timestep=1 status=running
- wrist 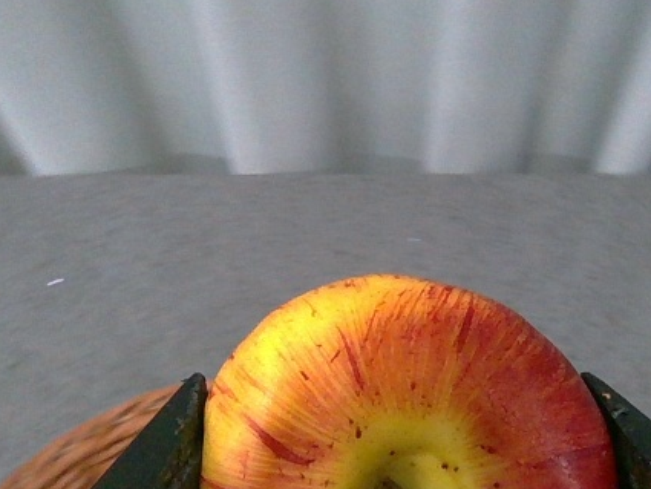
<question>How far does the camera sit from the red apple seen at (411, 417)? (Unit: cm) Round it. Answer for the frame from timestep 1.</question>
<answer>8 cm</answer>
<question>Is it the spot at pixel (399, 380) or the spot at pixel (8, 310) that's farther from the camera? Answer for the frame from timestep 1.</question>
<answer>The spot at pixel (8, 310)</answer>
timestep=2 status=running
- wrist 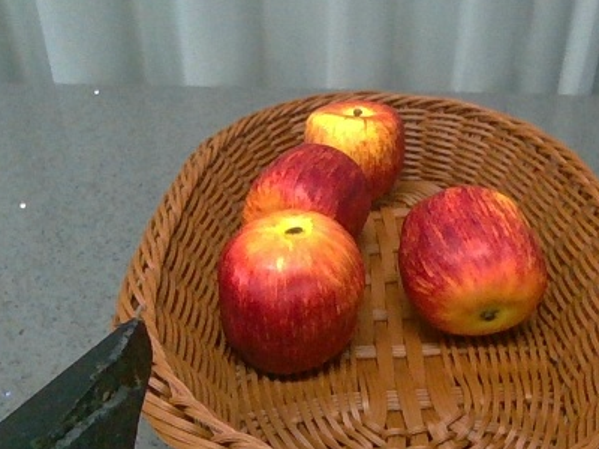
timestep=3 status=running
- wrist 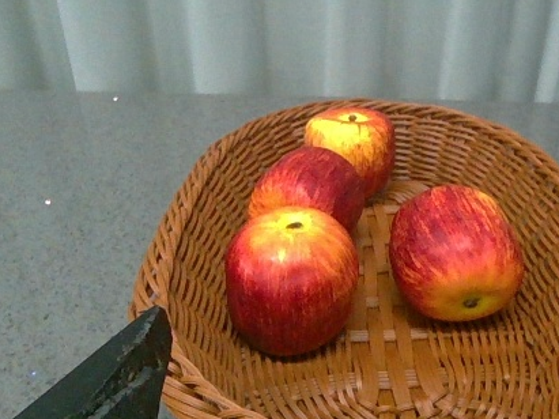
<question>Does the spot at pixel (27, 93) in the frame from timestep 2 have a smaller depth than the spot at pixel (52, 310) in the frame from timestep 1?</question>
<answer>Nope</answer>
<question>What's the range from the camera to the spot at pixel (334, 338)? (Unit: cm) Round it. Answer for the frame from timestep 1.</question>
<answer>8 cm</answer>
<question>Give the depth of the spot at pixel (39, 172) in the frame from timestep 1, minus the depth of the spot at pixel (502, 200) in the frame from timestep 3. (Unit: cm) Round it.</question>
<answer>6 cm</answer>
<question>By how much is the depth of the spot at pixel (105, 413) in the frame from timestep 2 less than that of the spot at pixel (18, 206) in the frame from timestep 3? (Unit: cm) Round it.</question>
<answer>37 cm</answer>
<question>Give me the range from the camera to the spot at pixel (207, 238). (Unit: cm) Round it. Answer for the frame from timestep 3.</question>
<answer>32 cm</answer>
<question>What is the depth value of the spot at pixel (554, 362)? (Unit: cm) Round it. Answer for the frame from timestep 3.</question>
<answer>25 cm</answer>
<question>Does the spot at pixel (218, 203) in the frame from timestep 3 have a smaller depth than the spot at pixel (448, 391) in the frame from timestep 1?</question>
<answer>Nope</answer>
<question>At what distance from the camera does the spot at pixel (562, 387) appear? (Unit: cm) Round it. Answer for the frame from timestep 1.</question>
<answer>8 cm</answer>
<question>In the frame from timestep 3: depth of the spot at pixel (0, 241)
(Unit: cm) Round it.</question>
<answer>41 cm</answer>
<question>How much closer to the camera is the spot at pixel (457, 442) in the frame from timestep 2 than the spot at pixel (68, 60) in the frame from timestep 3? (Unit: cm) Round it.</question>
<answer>46 cm</answer>
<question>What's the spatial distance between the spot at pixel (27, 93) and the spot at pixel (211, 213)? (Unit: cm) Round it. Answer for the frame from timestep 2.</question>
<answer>43 cm</answer>
